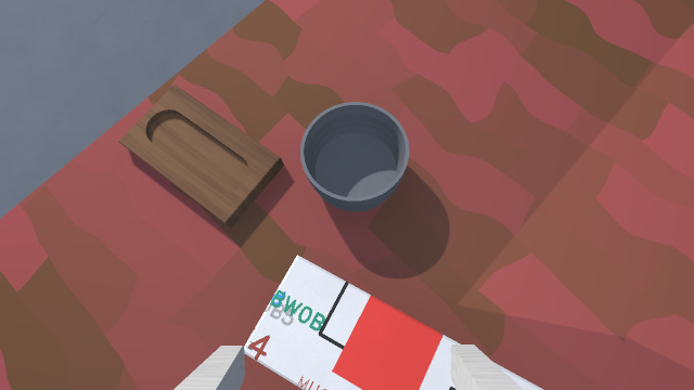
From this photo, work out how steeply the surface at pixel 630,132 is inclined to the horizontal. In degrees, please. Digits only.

0

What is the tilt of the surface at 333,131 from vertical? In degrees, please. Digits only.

9

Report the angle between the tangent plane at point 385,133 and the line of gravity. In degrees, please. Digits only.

8

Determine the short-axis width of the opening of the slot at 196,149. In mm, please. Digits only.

23

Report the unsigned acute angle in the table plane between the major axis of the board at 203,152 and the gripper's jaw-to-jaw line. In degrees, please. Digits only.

37

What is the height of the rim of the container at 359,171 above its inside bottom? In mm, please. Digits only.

26

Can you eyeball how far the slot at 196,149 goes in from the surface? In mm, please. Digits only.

4

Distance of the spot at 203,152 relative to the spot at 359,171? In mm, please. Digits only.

89

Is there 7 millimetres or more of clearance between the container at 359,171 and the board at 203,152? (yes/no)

Yes

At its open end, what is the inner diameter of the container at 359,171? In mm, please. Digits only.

50

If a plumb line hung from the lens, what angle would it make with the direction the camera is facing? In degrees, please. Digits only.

19

